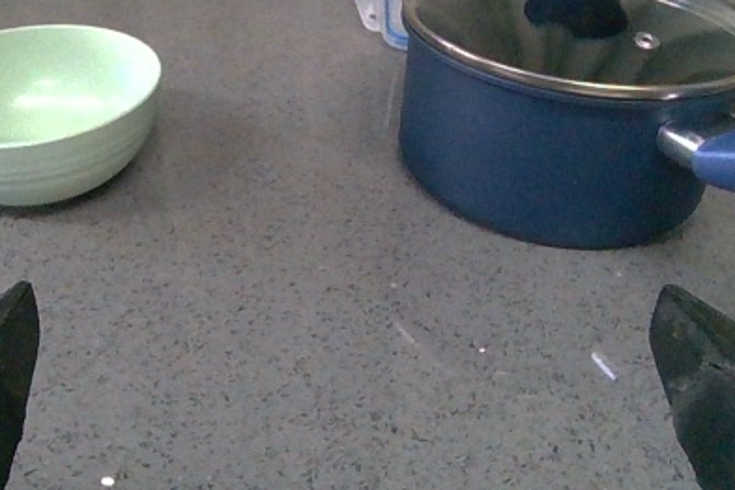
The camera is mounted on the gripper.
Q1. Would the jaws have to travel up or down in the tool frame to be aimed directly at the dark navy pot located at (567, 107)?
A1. down

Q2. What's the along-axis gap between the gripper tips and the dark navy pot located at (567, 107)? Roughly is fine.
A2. 0.20 meters

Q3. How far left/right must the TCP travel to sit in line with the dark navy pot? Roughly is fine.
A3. 0.12 meters right

